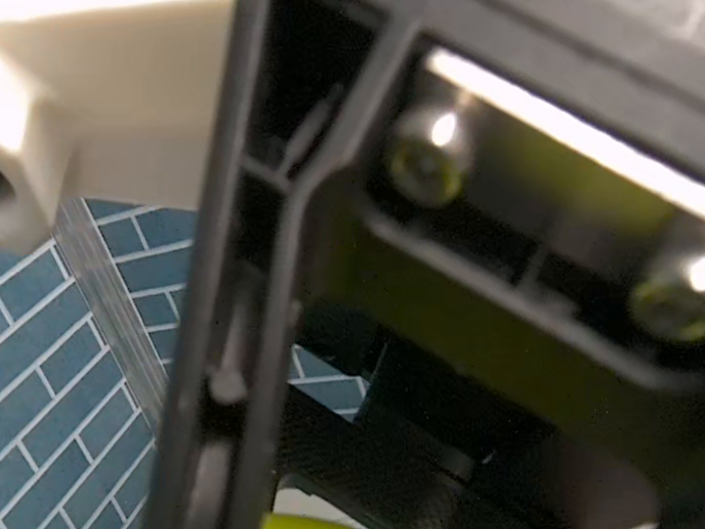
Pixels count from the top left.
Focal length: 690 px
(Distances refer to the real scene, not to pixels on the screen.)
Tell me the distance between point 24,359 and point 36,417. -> 5.6 centimetres
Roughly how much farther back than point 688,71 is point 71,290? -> 66.4 centimetres
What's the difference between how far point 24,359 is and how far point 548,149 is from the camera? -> 59.3 centimetres
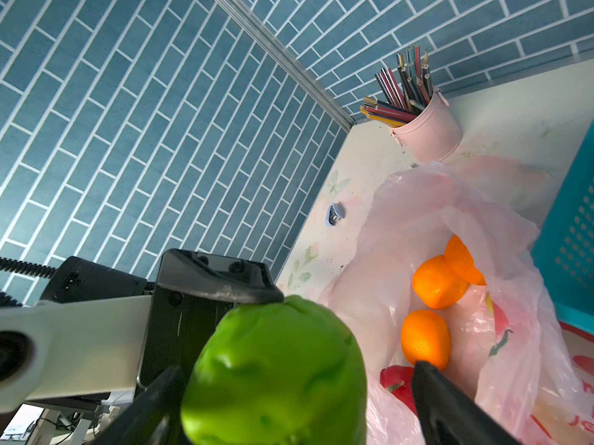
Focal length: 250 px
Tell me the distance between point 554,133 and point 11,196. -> 100.7 centimetres
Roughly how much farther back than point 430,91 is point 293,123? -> 38.0 centimetres
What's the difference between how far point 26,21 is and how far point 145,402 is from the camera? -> 44.8 centimetres
